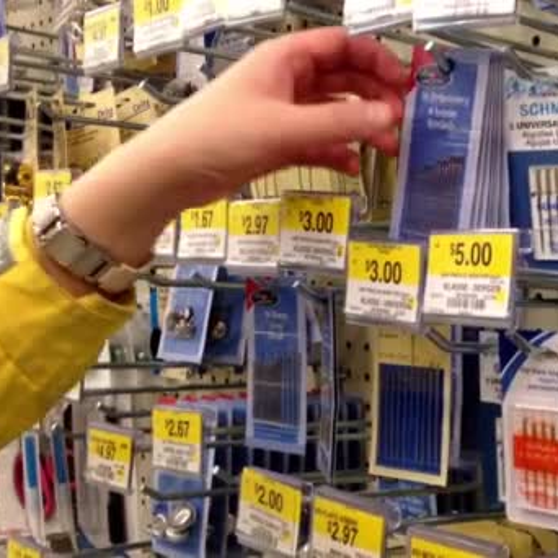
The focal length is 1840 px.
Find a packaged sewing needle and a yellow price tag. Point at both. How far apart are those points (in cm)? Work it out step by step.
Packaged sewing needle: at (550, 434), depth ≈ 90.2 cm
Yellow price tag: at (472, 255), depth ≈ 87.0 cm
Gap in the image plane ≈ 9.6 cm
Depth gap = 90.2 - 87.0 = 3.2 cm
Total distance = sqrt(gap in the image plane^2 + depth gap^2) = sqrt(9.6^2 + 3.2^2) = 10.1 cm
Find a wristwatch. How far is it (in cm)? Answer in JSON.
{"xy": [77, 248], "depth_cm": 89.1}
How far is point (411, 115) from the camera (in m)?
0.95
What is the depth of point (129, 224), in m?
0.89
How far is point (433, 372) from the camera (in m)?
1.02
